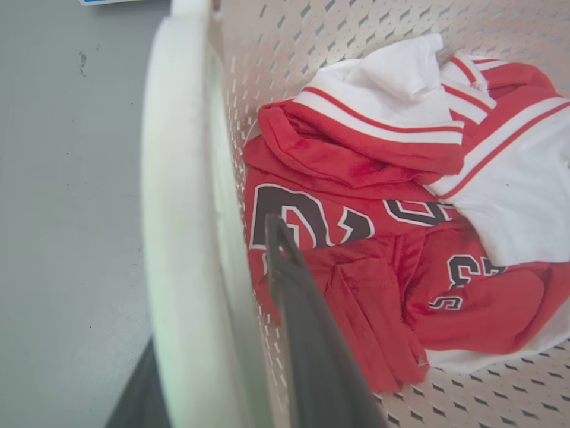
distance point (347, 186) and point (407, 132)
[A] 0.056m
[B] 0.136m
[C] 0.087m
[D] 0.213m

[A]

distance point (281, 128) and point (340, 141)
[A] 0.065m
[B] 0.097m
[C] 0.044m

[C]

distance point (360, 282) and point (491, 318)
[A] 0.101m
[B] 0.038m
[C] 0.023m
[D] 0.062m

[A]

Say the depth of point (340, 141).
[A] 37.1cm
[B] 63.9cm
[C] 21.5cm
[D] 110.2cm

[C]

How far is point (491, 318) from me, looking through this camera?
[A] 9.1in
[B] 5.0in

[A]

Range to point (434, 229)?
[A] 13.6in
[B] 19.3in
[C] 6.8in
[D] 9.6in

[D]

